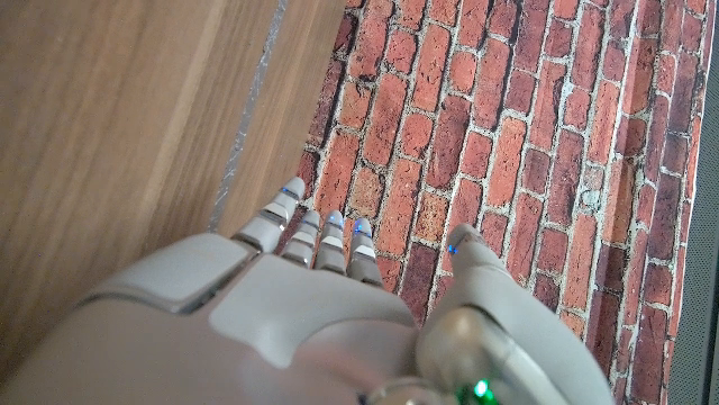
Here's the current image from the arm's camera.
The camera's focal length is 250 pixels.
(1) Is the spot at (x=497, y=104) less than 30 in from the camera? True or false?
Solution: True.
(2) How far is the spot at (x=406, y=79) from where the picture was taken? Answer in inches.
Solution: About 21.0 in.
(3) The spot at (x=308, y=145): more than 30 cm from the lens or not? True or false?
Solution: True.
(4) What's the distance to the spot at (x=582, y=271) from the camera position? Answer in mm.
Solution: About 540 mm.
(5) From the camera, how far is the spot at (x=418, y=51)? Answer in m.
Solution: About 0.539 m.
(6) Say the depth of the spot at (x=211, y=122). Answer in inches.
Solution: About 7.1 in.
